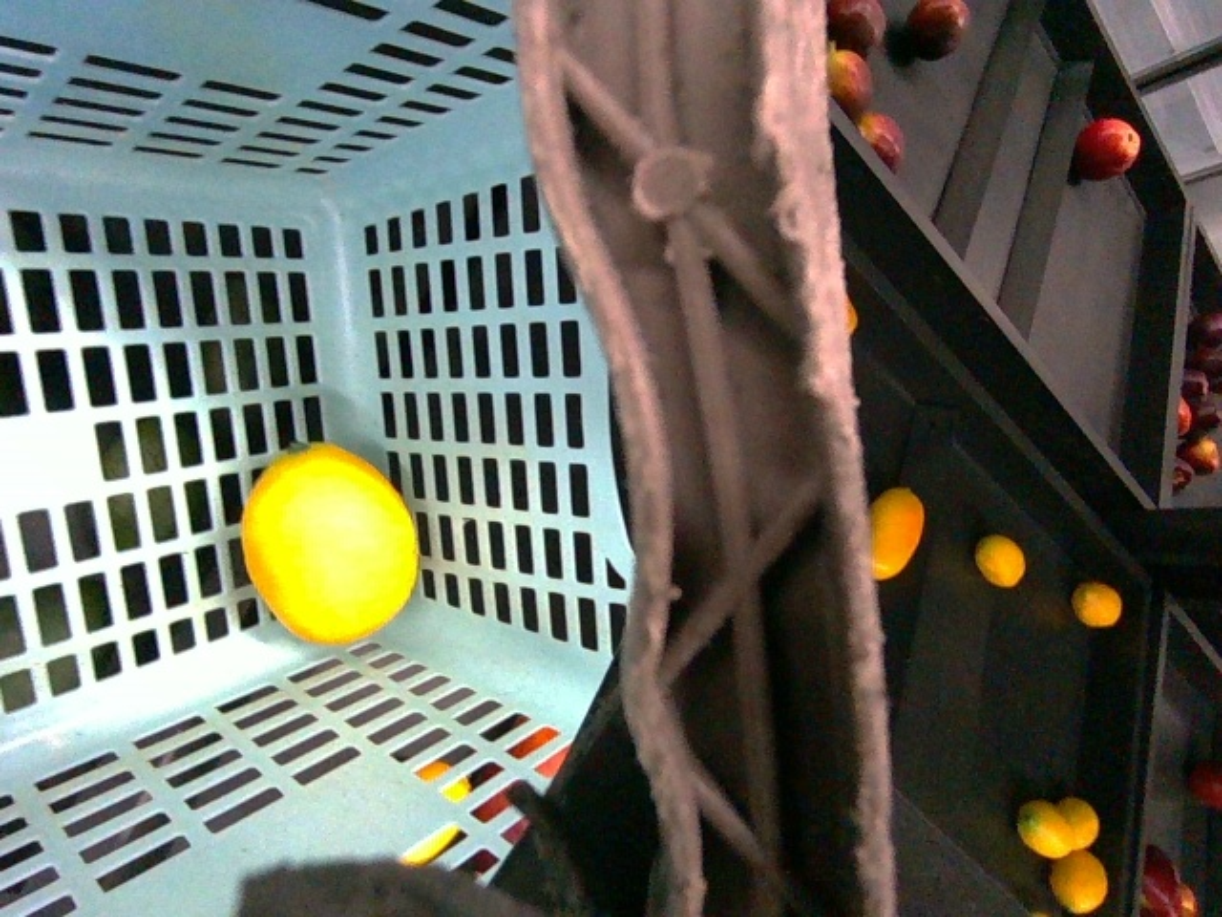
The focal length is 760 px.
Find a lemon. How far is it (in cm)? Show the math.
Location: (329, 541)
Opposite edges: (275, 458), (383, 627)
Apparent size = sqrt((383 - 275)**2 + (627 - 458)**2) = 201 px
Actual size ~ 8.0 cm
Depth = focal length * actual size / apparent size = 760 * 8.0 / 201 = 30.2 cm
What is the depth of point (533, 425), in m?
0.284
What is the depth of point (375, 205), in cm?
30.6
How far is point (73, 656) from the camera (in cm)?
27.1
